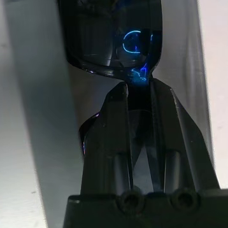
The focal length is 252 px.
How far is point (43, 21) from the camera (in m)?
0.132
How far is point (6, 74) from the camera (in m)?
0.125
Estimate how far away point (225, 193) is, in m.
0.062
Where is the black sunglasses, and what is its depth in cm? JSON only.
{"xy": [112, 20], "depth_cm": 12.2}
